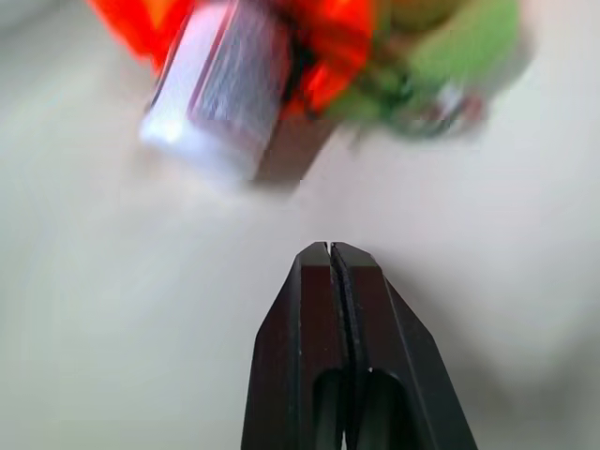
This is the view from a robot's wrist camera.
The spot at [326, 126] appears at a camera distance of 13.3 centimetres.
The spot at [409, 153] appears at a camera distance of 12.1 centimetres.
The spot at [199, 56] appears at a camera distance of 10.4 centimetres.
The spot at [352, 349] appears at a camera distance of 6.4 centimetres.
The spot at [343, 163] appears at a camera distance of 12.6 centimetres.
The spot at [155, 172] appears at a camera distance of 13.9 centimetres.
